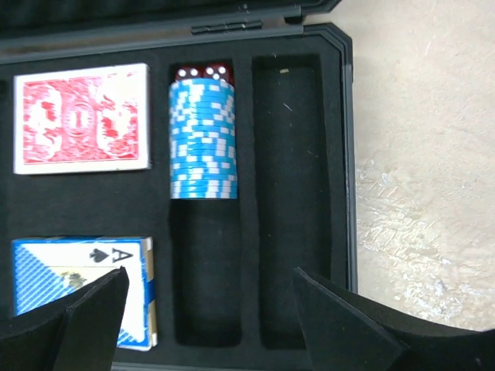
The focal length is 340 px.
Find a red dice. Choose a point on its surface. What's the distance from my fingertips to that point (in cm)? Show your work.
Where the fingertips would meet: pixel (209, 272), depth ≈ 14.6 cm
Red dice: pixel (219, 71), depth ≈ 20.5 cm
Ahead = object depth - fingertip depth = 20.5 - 14.6 = 5.9 cm
Right of the fingertips ≈ 0.5 cm
Down from the fingertips ≈ -10.8 cm
Distance = √(ahead² + right² + down²) = √(5.9² + 0.5² + (-10.8)²) = 12.3 cm
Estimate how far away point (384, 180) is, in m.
0.24
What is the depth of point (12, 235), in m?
0.22
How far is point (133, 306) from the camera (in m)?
0.20
